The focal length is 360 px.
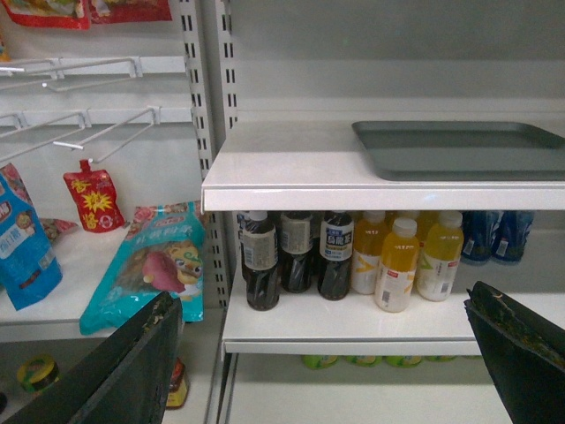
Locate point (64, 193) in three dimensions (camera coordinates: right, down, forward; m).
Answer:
(-0.533, -0.060, 0.843)

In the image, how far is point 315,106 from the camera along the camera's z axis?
765 mm

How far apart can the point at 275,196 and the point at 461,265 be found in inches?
21.30

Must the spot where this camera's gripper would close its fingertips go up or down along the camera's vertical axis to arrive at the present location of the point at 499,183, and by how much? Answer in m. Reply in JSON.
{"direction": "up", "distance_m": 0.071}

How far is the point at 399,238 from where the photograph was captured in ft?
2.027

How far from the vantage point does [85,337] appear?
58.7cm

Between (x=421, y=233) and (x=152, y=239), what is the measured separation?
535 millimetres

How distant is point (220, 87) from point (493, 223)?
648 mm

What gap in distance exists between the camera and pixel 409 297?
0.677 meters

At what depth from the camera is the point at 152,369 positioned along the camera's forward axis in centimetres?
8.5

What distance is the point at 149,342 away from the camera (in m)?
0.082

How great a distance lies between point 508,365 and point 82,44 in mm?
832

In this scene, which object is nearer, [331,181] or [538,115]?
[331,181]

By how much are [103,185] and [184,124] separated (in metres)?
0.229

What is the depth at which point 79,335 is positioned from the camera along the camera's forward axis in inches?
23.26

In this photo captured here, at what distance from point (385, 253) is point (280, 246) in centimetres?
19.7

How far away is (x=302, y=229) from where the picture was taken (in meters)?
0.657

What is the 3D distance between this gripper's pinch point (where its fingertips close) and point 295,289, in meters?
0.636

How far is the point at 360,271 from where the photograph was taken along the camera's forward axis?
0.695 metres

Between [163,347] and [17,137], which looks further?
[17,137]

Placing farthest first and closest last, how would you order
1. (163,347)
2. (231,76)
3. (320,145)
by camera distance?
(231,76) → (320,145) → (163,347)

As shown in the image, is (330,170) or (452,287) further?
(452,287)

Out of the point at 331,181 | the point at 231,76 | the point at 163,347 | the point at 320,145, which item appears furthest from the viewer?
the point at 231,76

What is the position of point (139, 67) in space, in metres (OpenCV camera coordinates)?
(-0.295, -0.297, 0.699)

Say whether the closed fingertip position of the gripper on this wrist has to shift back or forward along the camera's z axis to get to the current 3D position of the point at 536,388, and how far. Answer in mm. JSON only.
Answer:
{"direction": "back", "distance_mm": 22}

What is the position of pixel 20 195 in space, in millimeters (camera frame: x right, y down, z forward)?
(-467, -39, 617)

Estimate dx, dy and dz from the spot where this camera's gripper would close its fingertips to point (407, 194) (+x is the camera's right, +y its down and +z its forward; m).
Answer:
(0.148, -0.054, 0.372)
